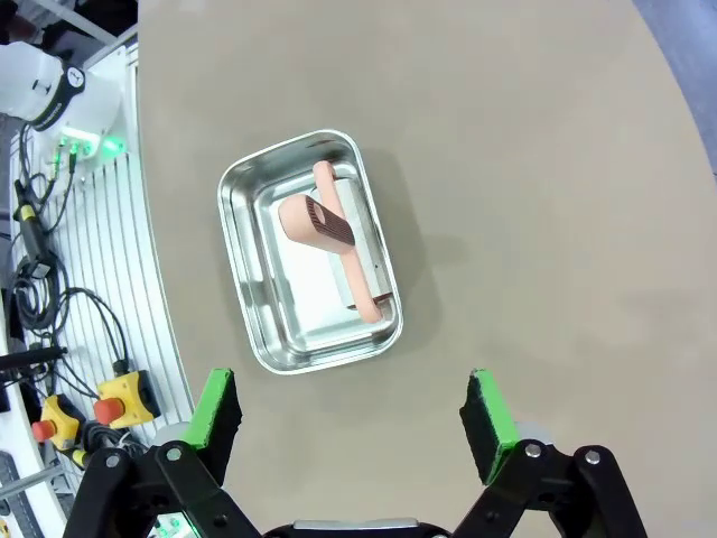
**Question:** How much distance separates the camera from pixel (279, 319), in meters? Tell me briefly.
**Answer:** In this image, the depth of pixel (279, 319) is roughly 0.371 m.

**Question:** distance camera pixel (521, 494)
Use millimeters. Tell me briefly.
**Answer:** In this image, the depth of pixel (521, 494) is roughly 77 mm.

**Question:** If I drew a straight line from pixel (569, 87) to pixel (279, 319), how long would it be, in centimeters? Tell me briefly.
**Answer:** In the real scene, pixel (569, 87) and pixel (279, 319) are separated by 35.8 cm, point to point.

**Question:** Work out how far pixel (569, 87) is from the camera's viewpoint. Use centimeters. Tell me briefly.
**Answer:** Pixel (569, 87) sits 32.8 cm from the camera.

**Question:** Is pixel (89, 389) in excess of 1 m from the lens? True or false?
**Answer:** false

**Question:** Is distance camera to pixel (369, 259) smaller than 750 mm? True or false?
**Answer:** true

